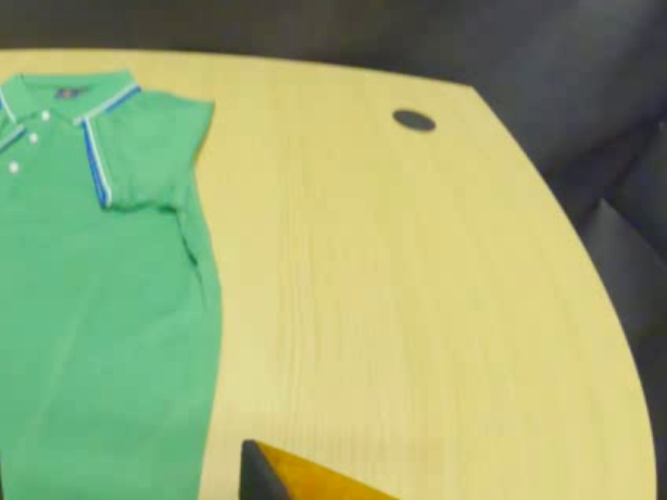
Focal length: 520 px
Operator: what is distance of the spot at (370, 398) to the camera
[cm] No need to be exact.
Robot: ~31 cm.
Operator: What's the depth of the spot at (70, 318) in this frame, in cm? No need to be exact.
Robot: ~29 cm.
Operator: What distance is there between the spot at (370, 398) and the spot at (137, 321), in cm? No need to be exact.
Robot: ~16 cm.
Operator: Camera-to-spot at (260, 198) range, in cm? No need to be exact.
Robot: ~43 cm.
